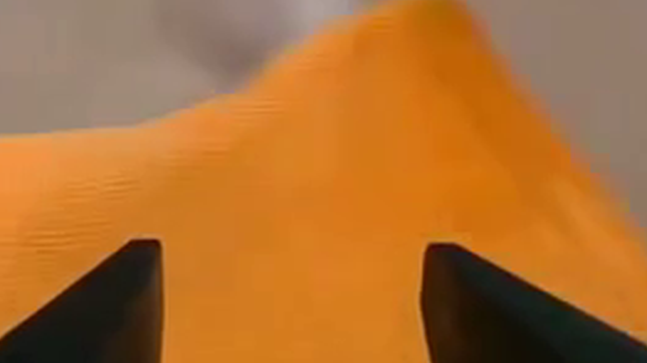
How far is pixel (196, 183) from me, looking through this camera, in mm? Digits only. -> 197
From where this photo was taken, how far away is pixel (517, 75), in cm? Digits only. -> 23.4
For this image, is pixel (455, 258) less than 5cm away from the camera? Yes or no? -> No.
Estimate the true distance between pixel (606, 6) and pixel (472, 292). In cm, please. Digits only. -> 19.0
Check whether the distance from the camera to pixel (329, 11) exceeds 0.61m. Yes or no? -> No.
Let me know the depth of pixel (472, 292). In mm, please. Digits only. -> 93
